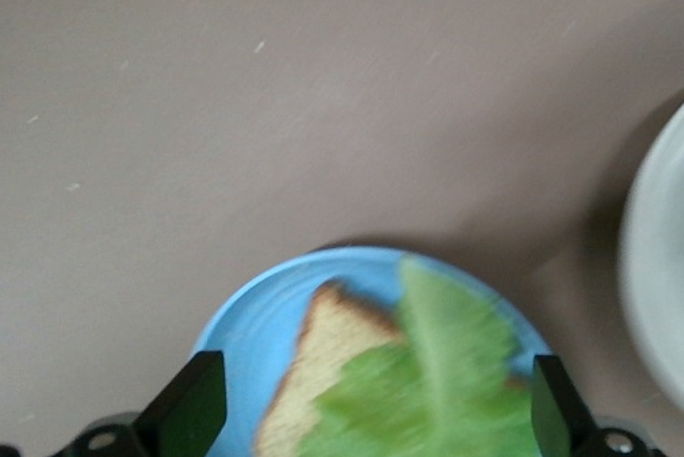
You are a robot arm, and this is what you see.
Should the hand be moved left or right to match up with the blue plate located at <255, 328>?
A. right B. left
B. left
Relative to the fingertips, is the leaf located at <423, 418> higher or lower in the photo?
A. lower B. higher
A. lower
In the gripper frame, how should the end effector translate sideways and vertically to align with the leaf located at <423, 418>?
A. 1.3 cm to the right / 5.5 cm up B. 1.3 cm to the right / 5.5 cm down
B. 1.3 cm to the right / 5.5 cm down
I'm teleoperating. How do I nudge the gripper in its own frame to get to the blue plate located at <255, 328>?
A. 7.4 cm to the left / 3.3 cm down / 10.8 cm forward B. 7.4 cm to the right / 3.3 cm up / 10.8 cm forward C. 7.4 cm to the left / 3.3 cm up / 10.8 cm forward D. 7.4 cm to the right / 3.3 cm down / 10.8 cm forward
A. 7.4 cm to the left / 3.3 cm down / 10.8 cm forward
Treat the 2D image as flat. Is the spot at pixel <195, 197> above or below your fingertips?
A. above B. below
A. above
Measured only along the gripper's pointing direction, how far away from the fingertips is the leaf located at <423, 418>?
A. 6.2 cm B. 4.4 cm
A. 6.2 cm
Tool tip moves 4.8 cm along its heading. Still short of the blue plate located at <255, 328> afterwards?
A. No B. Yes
B. Yes
